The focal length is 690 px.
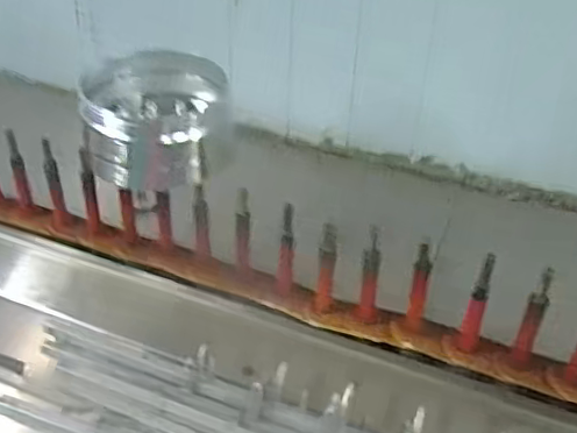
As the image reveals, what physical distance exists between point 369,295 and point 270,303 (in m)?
0.118

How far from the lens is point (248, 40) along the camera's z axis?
104.9 centimetres

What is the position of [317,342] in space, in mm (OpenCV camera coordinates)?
(33, 158, 861)

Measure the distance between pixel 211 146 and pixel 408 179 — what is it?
0.414 metres

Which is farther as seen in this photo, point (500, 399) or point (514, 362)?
point (500, 399)

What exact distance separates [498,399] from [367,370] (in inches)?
5.94

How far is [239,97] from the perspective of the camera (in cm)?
111.3

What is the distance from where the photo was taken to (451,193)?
1029 mm

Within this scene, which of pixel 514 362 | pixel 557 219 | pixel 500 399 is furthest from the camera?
pixel 557 219

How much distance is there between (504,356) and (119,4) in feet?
2.581

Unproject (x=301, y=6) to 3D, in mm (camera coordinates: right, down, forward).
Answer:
(15, -296, 990)

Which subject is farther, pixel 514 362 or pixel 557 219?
pixel 557 219

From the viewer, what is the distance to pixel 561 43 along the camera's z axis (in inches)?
36.15

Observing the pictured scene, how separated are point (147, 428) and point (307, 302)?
0.233 m

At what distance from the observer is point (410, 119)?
40.86 inches

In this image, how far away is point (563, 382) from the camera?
27.68 inches

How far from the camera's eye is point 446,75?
0.981m

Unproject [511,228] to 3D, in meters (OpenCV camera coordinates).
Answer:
(0.290, 0.018, 0.942)

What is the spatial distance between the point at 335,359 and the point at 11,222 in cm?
46.0

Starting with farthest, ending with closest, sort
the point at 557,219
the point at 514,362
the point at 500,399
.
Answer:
the point at 557,219
the point at 500,399
the point at 514,362

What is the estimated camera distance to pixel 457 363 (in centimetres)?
73.1

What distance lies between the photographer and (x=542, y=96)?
958mm
